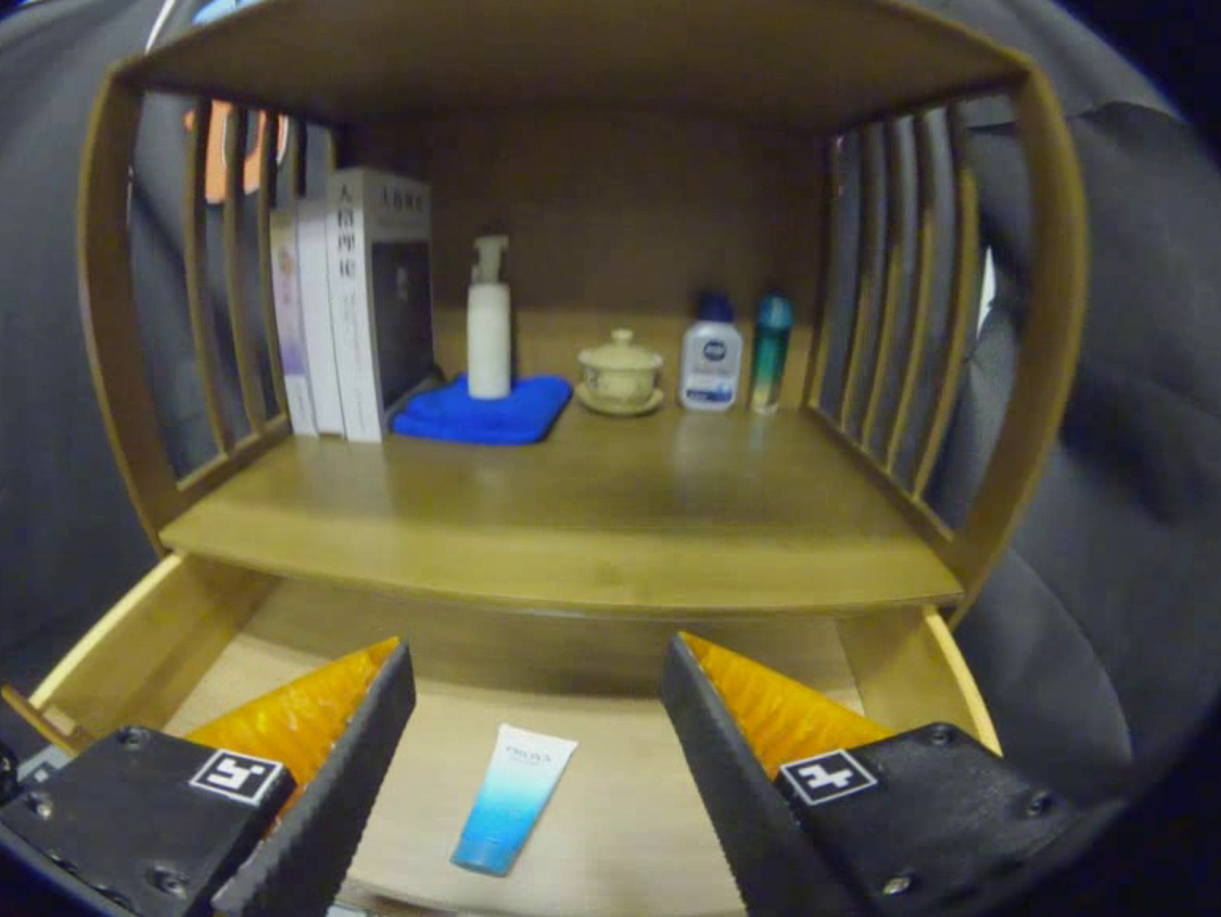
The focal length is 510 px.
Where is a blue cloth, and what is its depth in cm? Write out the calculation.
Position in the image: (509, 421)
Opposite edges: (401, 410), (560, 410)
Size in pixels = 560 - 401 = 159 px
Physical size: about 14.6 cm
Distance from the camera = focal length * physical size / size in pixels = 510 * 14.6 / 159 = 46.8 cm
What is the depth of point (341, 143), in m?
0.44
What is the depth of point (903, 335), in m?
0.32
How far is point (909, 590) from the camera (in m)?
0.23
